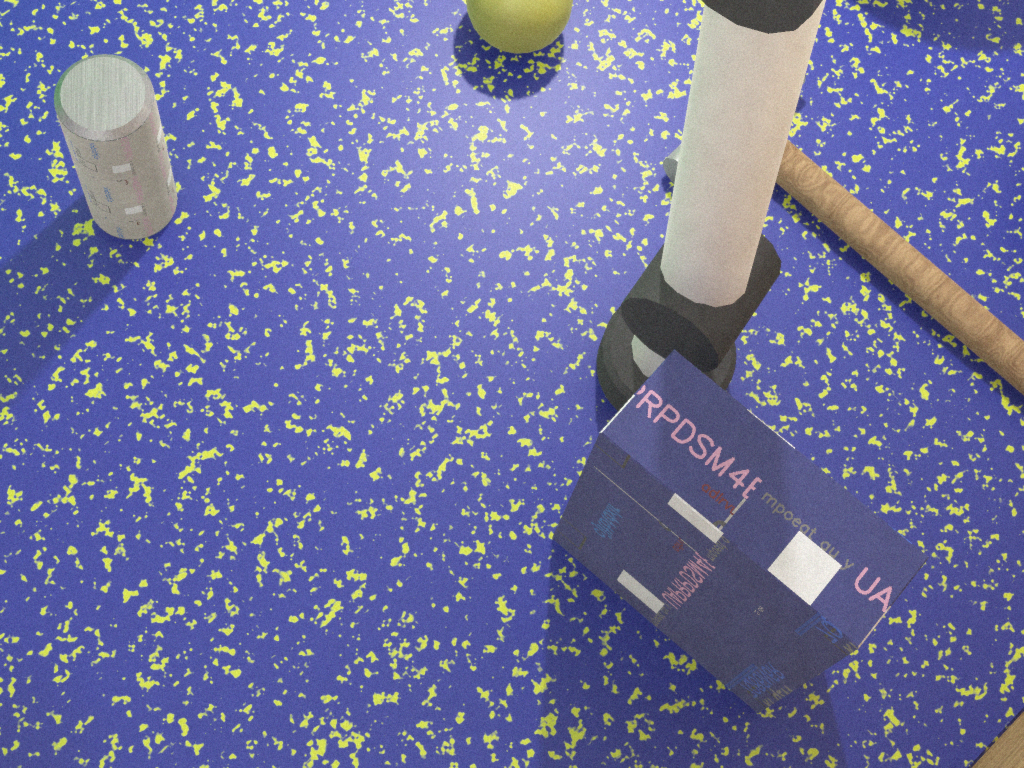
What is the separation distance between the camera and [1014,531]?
988mm

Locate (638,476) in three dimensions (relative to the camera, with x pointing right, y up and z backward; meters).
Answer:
(0.060, -0.044, -0.782)

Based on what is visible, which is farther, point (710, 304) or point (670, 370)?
point (710, 304)

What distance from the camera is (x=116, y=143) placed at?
88.3cm

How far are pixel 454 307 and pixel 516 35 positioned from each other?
0.578 ft

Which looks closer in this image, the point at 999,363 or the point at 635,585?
the point at 635,585

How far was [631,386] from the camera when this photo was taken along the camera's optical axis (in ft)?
3.150

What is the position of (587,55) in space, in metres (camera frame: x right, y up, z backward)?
(0.049, 0.214, -1.073)

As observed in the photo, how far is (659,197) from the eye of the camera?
1.043 metres

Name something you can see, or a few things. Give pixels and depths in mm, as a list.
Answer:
- box (731, 537): 762 mm

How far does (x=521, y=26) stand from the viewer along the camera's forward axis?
3.351 ft

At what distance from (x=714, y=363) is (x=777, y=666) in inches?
6.34

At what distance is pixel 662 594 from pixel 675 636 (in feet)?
0.172

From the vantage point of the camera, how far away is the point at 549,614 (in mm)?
946

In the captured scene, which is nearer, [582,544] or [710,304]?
[710,304]

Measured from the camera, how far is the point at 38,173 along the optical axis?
101.0 centimetres

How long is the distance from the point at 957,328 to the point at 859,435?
3.59 inches

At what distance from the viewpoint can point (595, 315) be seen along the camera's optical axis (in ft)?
3.318
